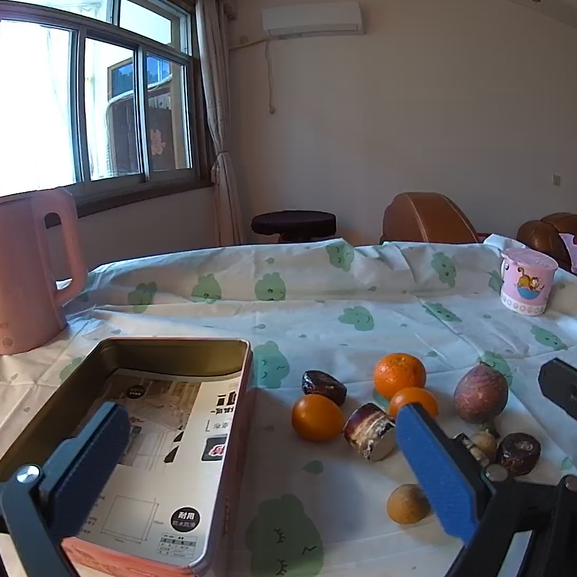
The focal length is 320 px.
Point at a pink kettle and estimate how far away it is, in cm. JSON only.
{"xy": [20, 301], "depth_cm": 34.4}
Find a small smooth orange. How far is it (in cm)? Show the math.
Pixel: (316, 417)
Edges: (291, 417), (344, 417)
Span in the image = 344 - 291 = 53 px
Actual span ~ 3.8 cm
Distance from the camera = focal length * actual span / span in the image = 320 * 3.8 / 53 = 22.9 cm
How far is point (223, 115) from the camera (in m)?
2.05
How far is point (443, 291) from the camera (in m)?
0.45
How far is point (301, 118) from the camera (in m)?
2.20
